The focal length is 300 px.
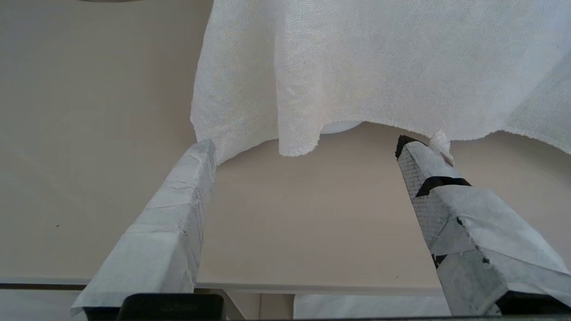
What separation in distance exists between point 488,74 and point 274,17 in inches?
4.94

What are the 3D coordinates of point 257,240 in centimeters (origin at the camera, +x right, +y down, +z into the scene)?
(-1.8, 5.1, 19.4)

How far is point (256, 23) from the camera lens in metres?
0.17

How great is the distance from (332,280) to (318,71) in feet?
0.40

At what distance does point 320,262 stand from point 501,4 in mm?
166

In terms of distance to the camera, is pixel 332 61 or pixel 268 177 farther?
pixel 268 177

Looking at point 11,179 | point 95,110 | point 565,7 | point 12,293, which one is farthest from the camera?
point 95,110

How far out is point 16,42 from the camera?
304mm

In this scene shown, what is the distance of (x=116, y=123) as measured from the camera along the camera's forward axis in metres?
0.25

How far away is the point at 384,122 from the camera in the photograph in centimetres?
21.2

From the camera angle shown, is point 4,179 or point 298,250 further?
point 4,179

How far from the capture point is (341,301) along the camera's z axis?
182 millimetres

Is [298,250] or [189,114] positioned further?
[189,114]

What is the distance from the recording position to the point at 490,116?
195 millimetres

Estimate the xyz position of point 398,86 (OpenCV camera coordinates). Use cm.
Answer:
(7.1, -4.7, 19.0)

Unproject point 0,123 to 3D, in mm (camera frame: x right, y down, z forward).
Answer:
(-239, -31, 248)

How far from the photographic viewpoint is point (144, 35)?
30.5cm

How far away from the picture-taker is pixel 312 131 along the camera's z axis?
0.18 meters

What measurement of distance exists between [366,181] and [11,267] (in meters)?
0.24

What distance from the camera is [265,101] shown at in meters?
0.21

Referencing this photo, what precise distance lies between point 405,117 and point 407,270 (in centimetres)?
10.0

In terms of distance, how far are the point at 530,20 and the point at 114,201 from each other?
0.876ft

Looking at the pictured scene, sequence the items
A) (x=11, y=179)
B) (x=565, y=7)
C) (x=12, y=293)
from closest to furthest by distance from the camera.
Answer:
(x=565, y=7), (x=12, y=293), (x=11, y=179)
